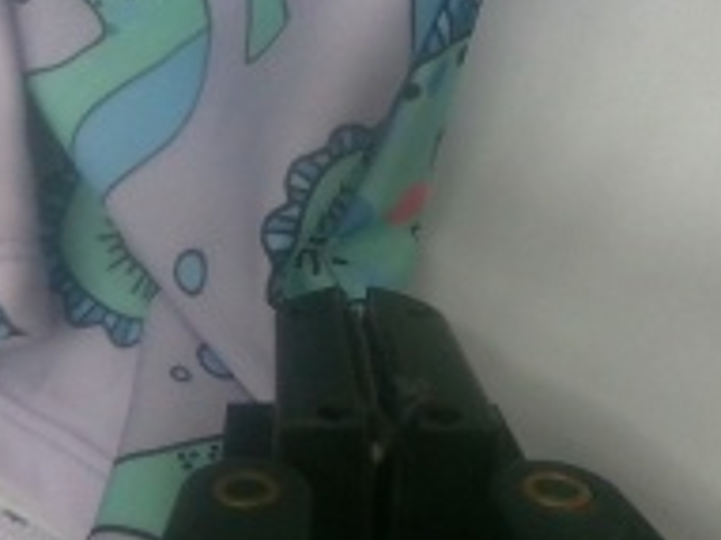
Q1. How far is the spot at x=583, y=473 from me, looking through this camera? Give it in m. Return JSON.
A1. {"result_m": 0.075}

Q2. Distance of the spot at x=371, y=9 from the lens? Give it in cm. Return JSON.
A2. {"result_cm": 10.9}

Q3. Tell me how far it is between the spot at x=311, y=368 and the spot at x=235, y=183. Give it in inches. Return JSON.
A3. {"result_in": 1.3}

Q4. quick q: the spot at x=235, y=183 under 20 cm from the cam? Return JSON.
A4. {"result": true}

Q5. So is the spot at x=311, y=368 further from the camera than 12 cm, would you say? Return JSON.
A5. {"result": false}

